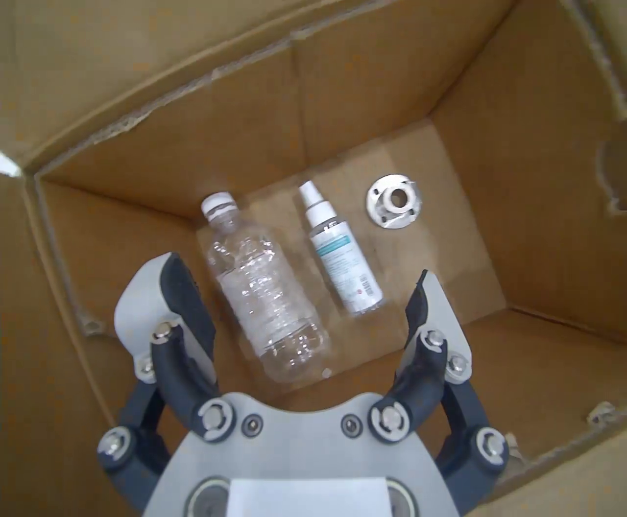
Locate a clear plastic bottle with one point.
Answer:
(260, 288)

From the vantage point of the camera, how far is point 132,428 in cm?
6.5

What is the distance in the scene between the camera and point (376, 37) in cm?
13.6

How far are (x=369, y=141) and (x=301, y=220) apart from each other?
0.126 m

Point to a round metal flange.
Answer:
[394, 202]

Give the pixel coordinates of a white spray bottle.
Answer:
[338, 249]

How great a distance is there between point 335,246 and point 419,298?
0.495 ft

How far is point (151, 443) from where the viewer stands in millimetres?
66

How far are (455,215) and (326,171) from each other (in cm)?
16.3

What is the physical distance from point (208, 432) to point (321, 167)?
28.0cm

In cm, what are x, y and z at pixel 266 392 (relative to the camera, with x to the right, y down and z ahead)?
(-4.7, 16.2, 28.5)

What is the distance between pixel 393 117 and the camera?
24.7 centimetres

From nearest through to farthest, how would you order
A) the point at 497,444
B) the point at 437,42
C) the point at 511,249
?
the point at 497,444, the point at 437,42, the point at 511,249

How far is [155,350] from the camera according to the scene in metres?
0.072

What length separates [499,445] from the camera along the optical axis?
61 millimetres

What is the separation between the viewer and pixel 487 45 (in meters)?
0.185

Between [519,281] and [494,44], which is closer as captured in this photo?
[494,44]

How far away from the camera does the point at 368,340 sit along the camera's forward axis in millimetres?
276

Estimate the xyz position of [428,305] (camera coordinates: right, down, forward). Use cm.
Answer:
(5.2, 1.8, 9.7)

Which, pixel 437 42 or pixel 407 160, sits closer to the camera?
pixel 437 42
